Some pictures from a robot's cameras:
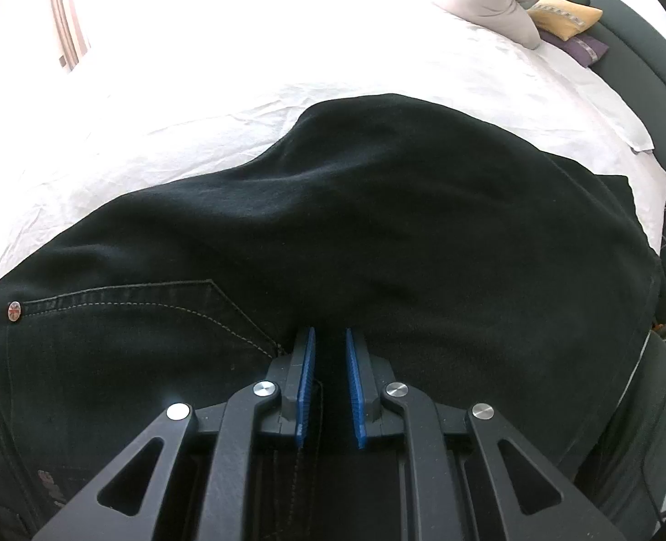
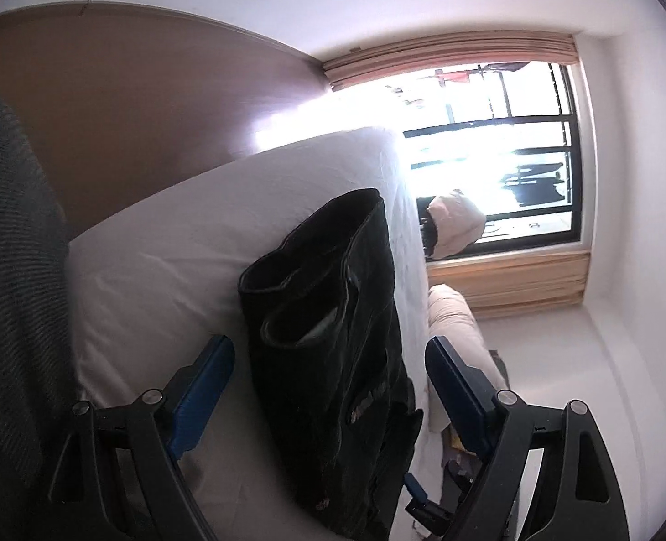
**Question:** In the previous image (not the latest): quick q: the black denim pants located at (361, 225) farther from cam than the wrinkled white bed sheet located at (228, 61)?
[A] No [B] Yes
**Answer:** [A]

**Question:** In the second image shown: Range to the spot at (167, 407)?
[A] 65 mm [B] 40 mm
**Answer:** [A]

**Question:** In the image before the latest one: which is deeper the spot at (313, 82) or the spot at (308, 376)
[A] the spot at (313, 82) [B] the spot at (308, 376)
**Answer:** [A]

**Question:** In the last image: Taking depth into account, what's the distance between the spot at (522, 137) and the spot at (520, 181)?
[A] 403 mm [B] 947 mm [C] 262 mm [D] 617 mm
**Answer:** [D]

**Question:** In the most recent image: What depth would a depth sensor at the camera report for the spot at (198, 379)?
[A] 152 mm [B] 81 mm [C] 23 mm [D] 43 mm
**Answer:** [B]

